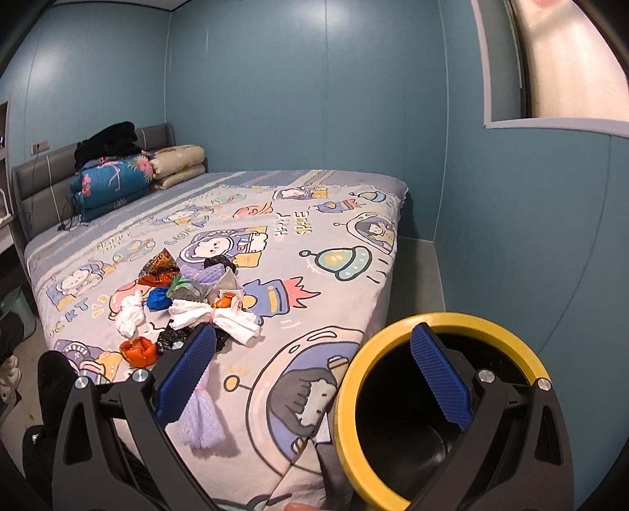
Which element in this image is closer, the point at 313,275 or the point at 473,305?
the point at 313,275

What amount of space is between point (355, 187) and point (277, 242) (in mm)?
648

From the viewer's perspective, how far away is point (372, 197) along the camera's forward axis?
1009 mm

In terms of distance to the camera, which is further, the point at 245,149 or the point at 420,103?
the point at 245,149

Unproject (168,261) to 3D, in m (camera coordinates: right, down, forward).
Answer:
(-0.266, 0.011, 0.383)

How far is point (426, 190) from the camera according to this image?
1.56 meters

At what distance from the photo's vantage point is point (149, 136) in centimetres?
180.5

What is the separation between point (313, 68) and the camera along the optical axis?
1.40 meters

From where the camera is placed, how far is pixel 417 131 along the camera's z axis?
1.40m

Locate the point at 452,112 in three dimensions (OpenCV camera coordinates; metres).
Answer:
(0.868, -0.902, 1.138)

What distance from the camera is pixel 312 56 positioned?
135.3cm

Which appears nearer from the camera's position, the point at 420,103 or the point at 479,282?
the point at 479,282

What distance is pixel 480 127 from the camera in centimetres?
69.0

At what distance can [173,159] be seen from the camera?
64.19 inches

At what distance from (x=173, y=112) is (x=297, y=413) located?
285.0 centimetres

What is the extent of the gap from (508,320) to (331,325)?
0.45 metres

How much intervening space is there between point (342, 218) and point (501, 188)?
0.54m

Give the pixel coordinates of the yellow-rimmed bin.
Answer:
(437, 414)
